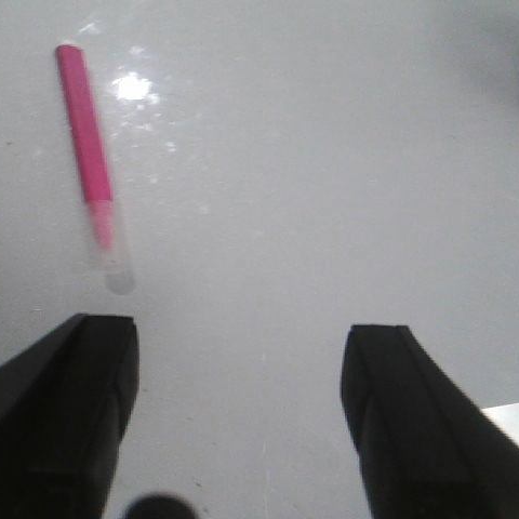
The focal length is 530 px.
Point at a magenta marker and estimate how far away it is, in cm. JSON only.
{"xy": [92, 168], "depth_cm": 28.6}
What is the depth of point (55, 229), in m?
0.292
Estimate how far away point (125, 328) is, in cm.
10.8
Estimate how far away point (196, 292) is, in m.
0.285
